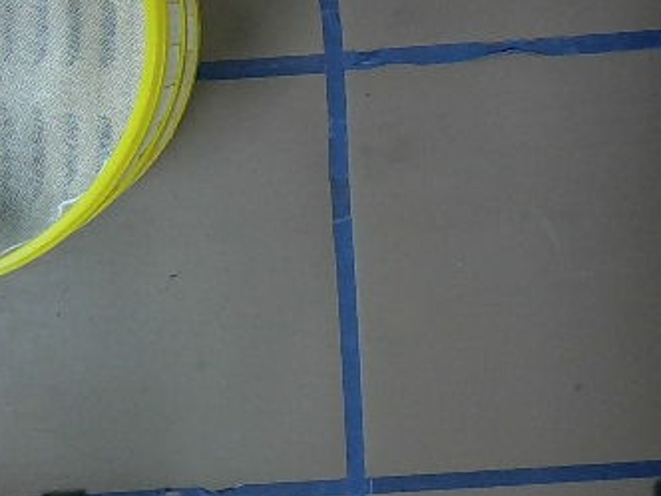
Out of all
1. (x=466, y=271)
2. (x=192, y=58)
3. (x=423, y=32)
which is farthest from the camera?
(x=466, y=271)

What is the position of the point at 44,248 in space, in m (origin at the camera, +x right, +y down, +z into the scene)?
(-0.115, 0.000, 0.370)

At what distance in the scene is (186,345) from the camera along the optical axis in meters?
0.507

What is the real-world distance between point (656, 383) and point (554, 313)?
69 mm

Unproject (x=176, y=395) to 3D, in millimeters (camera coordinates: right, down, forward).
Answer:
(-85, 81, 514)

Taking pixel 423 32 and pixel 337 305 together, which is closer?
pixel 423 32

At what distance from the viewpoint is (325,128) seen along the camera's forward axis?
47.9 cm

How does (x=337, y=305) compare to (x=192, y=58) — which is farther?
(x=337, y=305)

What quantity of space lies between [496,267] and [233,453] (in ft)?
0.581

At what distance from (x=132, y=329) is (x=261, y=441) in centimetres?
9.5

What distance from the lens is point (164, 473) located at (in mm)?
525

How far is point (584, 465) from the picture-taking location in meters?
0.529

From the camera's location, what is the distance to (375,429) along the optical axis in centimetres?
52.1

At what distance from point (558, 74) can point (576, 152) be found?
42 mm

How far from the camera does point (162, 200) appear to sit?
48.6 centimetres

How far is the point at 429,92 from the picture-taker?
47.5 cm

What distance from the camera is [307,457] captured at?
0.525 meters

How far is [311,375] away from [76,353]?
0.129 meters

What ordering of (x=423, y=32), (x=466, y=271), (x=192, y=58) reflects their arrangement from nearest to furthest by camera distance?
(x=192, y=58), (x=423, y=32), (x=466, y=271)

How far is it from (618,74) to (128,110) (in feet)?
0.825

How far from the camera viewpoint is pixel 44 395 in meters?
0.513

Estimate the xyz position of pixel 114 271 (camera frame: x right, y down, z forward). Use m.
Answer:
(-0.116, 0.013, 0.496)
